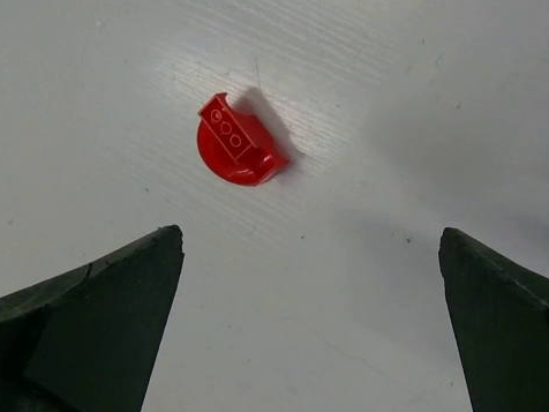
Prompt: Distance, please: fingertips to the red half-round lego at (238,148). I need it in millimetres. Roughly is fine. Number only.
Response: 97

